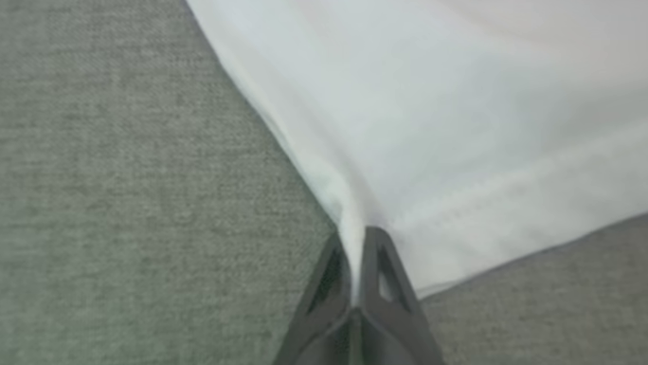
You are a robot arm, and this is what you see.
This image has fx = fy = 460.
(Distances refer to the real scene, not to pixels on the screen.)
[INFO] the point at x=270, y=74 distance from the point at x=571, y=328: 0.089 m
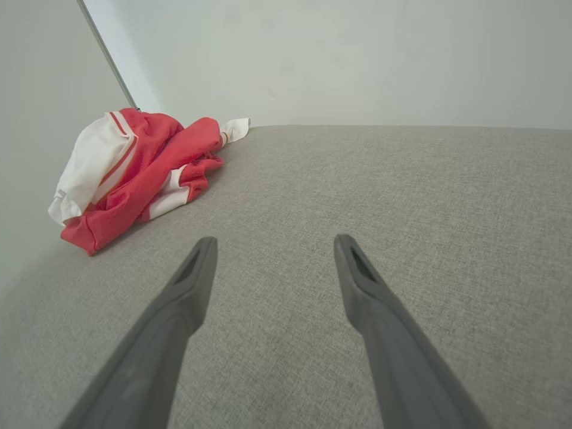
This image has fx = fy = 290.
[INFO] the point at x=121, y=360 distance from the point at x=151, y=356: 0.006 m
